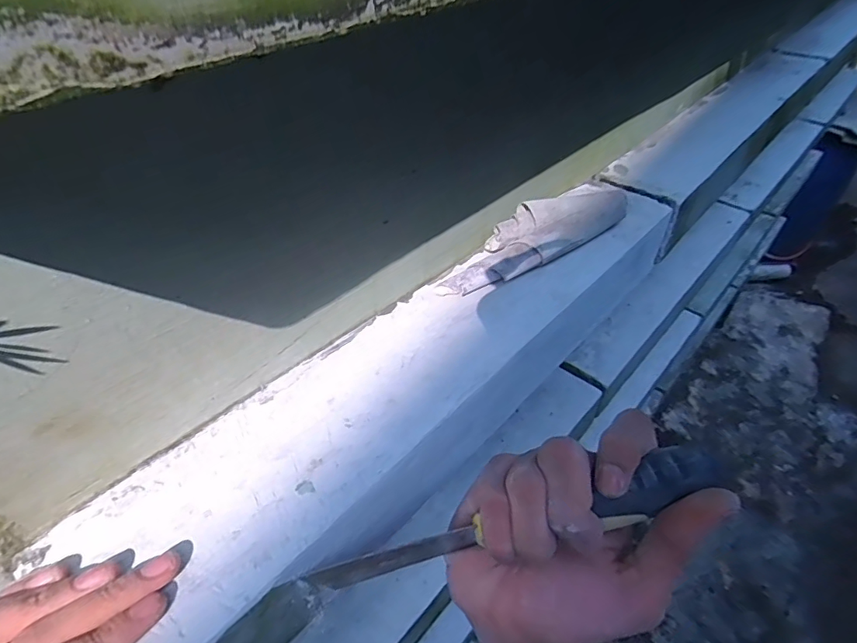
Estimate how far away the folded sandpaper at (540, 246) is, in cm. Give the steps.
Opposite edges: (435, 289), (625, 193)
True size ≈ 17.0 cm
Size in the image = √((625 − 435)² + (289 − 193)²) = 213 px
Focal length ≈ 480 px
Distance = focal length × true size ÷ size in the image = 480 × 17.0 ÷ 213 = 38.3 cm
